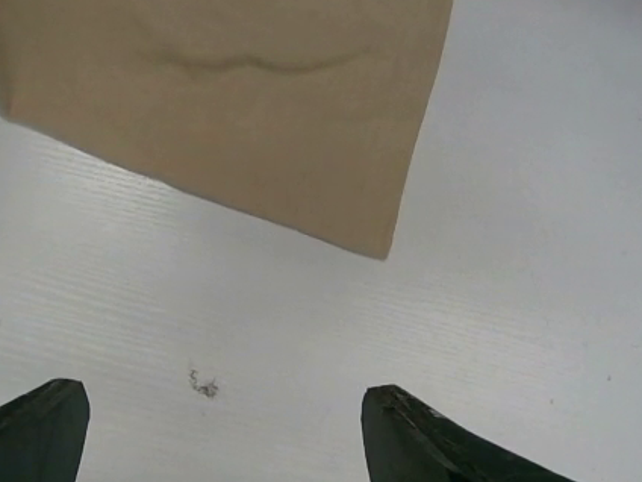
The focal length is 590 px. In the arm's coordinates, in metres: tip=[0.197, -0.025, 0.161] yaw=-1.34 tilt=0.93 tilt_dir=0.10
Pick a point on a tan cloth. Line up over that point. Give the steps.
Tan cloth: at (255, 81)
Going straight down, the gripper lands at: (179, 368)
Gap right in the image ≈ 0.037 m
Gap up in the image ≈ 0.148 m
Image right, in the arm's axes = (cos(yaw), sin(yaw)) = (cos(-1.34), sin(-1.34)) = (0.229, -0.973)
Image up, in the arm's axes = (-sin(yaw), cos(yaw)) = (0.973, 0.229)
Move = gap right · image right + gap up · image up = 0.037 · (0.229, -0.973) + 0.148 · (0.973, 0.229) = (0.152, -0.002) m
Goal = tip + move = (0.197, -0.025) + (0.152, -0.002) = (0.349, -0.027) m
Length of the move = √(0.152² + (-0.002)²) = 0.152 m
Lined up already (within 0.02 m)? 0.152 ≥ 0.02, so no
